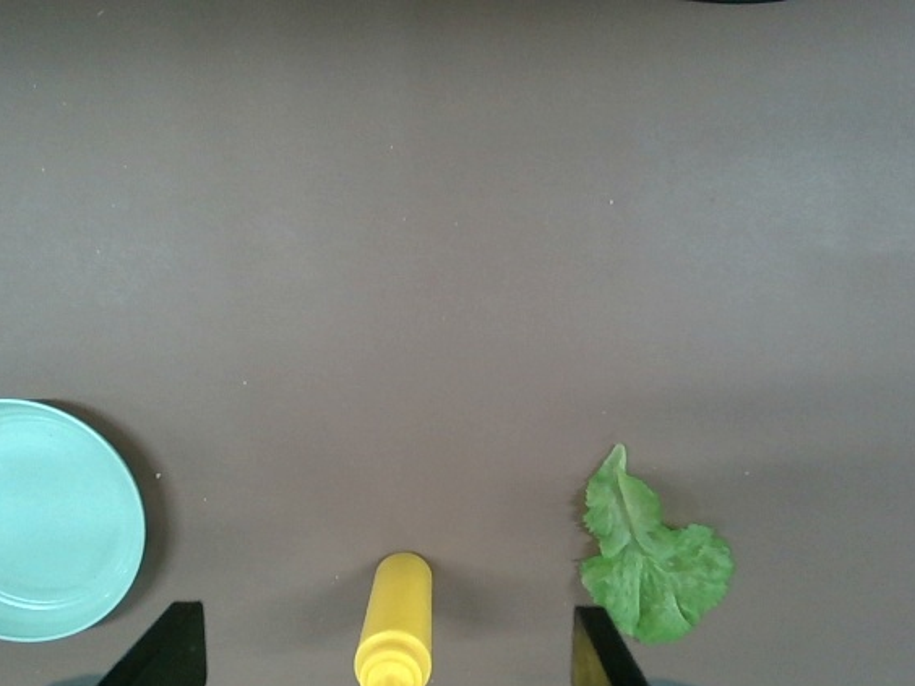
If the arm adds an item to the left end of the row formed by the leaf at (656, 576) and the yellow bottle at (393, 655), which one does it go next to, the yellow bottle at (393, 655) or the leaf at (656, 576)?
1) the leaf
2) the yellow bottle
2

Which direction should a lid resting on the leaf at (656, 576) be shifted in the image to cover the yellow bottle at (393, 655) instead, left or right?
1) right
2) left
2

